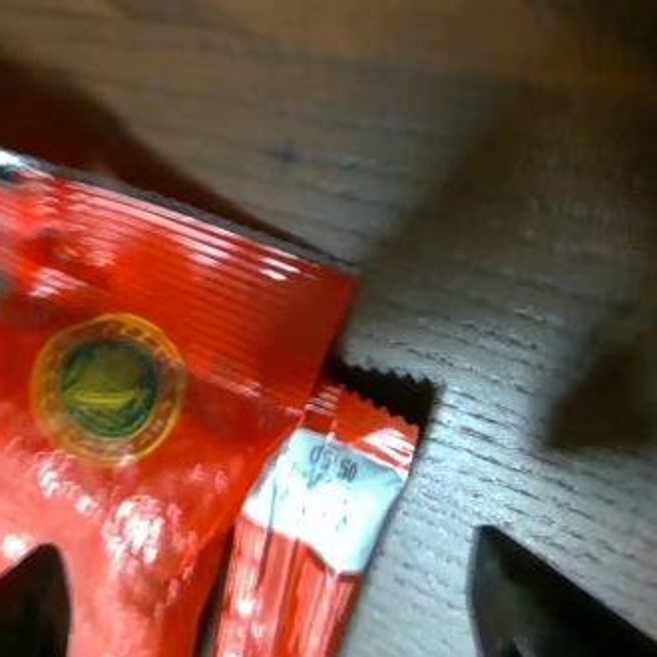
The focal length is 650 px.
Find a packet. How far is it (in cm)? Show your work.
Location: (327, 490)
Edge pixels: (236, 536), (358, 584)
Size in the image = √((358 − 236)² + (584 − 536)²) = 131 px
Actual size ≈ 2.6 cm
Distance from the camera = focal length × actual size ÷ size in the image = 650 × 2.6 ÷ 131 = 12.9 cm
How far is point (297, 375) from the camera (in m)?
0.118
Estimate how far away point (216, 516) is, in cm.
12.3
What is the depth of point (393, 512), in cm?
12.4
